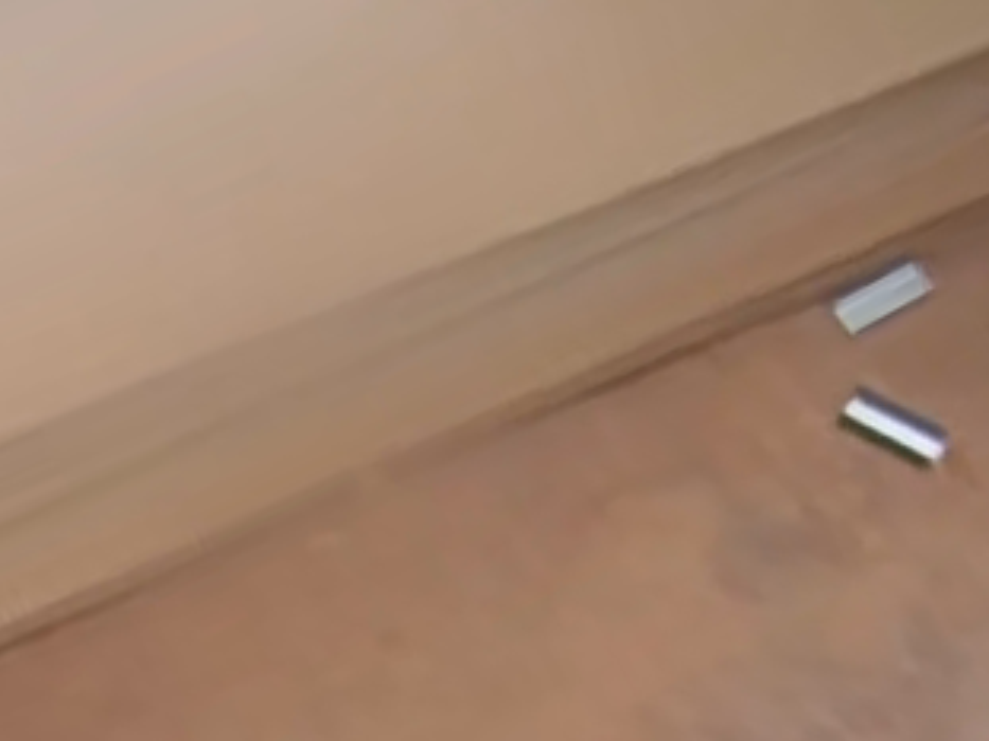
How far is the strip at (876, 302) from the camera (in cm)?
65.4
